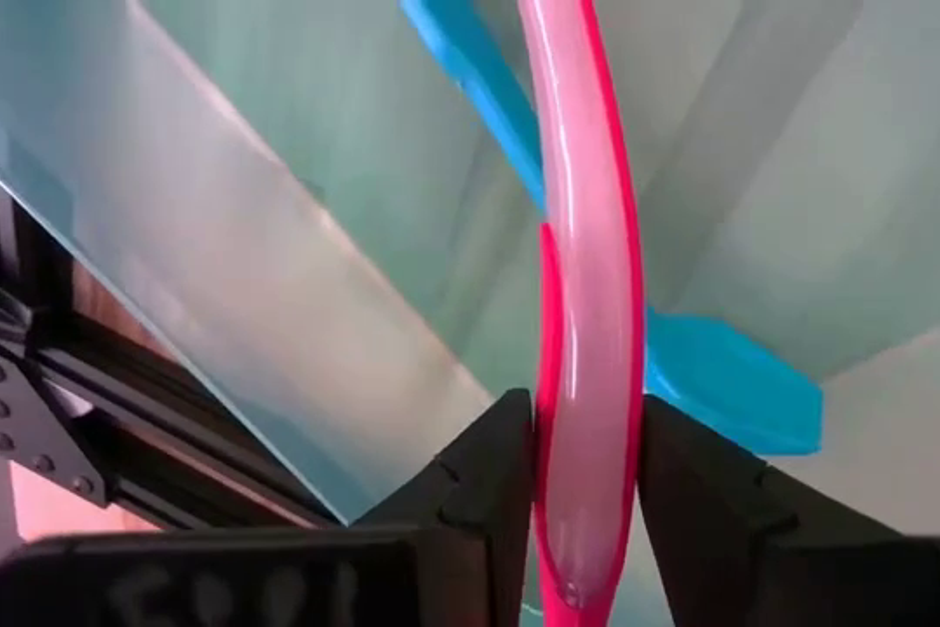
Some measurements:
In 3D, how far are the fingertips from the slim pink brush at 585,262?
~3.3 cm
